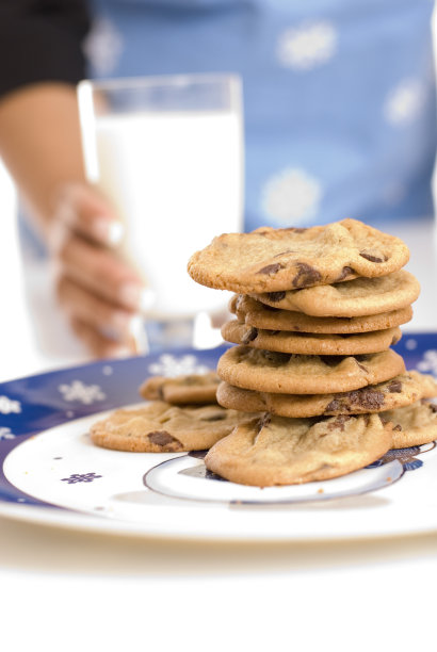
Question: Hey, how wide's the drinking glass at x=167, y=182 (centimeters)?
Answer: 7.4 centimetres

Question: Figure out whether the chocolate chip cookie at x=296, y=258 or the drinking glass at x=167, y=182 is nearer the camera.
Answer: The chocolate chip cookie

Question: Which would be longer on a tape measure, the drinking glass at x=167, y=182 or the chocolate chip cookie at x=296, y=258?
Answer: The drinking glass

